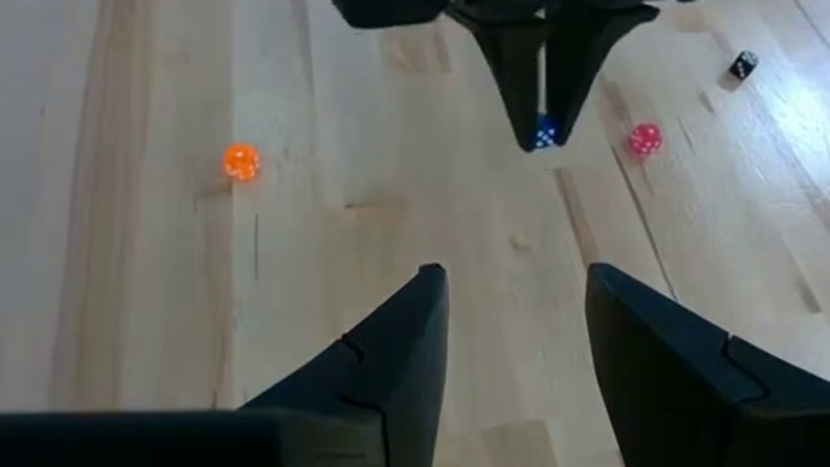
If a vertical line is drawn on the image halfway between the small orange die at column 240, row 161 and the pink die at column 646, row 140, is the pink die at column 646, row 140 to its right or left?

Right

Does a rightward nudge carry the small orange die at column 240, row 161 away from the centre or toward the centre of the image?

Toward the centre

In a y-up frame laid over the photo, is the y component of the offset vector from the black die at column 741, row 66 toward the pink die at column 646, row 140 negative or positive?

Negative

Would the black die at column 741, row 66 have a bigger row number than the small orange die at column 240, row 161 in an image array where row 0 is the top?

No

